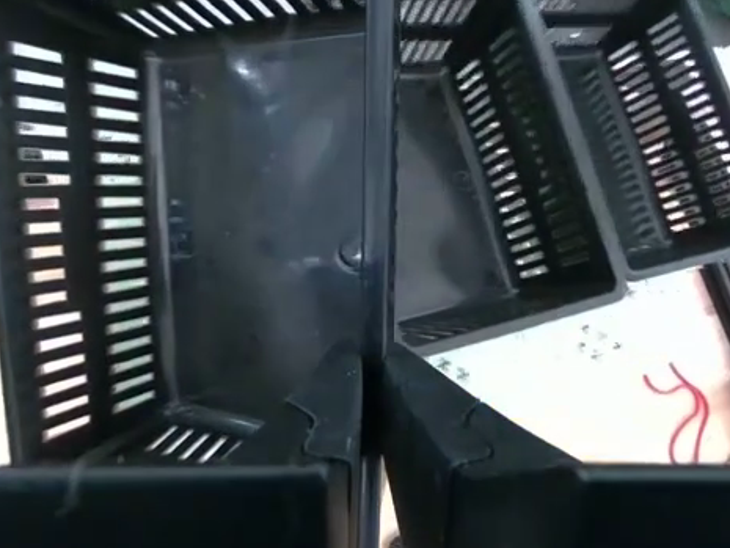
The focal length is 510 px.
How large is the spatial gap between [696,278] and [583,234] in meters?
0.401

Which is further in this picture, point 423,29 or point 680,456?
point 680,456

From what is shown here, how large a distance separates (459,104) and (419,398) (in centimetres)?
23.7

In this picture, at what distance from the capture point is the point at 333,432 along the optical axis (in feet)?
0.216

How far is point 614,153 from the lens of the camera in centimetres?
32.3

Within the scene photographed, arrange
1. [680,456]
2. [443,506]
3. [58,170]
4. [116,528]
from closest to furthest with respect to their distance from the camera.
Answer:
[116,528], [443,506], [58,170], [680,456]

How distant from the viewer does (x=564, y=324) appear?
472 mm

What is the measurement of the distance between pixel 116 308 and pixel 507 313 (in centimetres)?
15.2

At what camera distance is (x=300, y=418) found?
0.070 metres

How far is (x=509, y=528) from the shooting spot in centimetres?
4.6

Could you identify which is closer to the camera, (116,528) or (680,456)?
(116,528)

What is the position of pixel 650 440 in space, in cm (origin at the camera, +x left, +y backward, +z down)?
(-25.7, -47.8, 15.1)

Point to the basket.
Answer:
(365,289)

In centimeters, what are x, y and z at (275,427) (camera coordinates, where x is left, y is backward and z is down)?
(1.2, -6.7, 2.1)

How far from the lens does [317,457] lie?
0.059 metres

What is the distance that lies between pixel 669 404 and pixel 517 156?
36.2 centimetres

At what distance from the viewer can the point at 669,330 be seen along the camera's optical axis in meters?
0.519

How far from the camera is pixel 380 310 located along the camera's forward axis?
0.100 m
